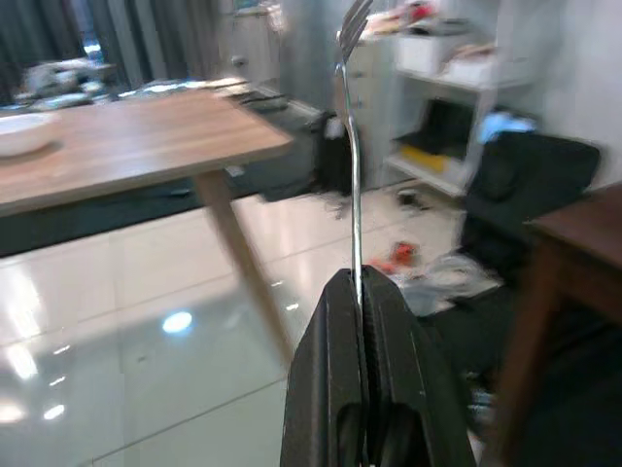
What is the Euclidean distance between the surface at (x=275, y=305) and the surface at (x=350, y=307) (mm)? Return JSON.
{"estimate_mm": 829}

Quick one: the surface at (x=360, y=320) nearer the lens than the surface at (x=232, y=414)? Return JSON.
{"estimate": true}

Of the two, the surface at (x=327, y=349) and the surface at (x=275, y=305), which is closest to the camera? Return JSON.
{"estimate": "surface at (x=327, y=349)"}

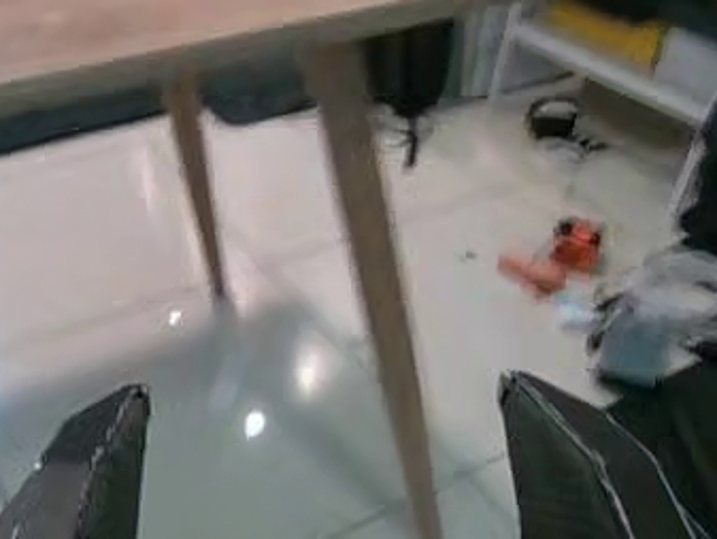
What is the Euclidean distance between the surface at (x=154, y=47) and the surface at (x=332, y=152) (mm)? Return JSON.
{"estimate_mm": 257}

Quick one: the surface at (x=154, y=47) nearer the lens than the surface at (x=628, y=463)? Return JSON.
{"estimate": false}

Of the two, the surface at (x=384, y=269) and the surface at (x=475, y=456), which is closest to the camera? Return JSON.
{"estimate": "surface at (x=384, y=269)"}

